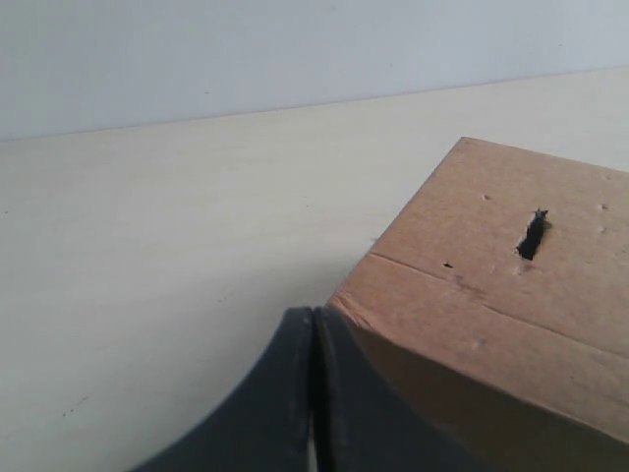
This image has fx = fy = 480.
the surface at <95, 229> distance to camera (inches): 18
the surface at <355, 88> distance to camera (inches): 26
the surface at <257, 406> distance to camera (inches): 3
the surface at <198, 102> distance to camera (inches): 25
the surface at <475, 45> distance to camera (inches): 26
the surface at <41, 357> distance to camera (inches): 13
the surface at <406, 116> z distance from camera (inches): 24
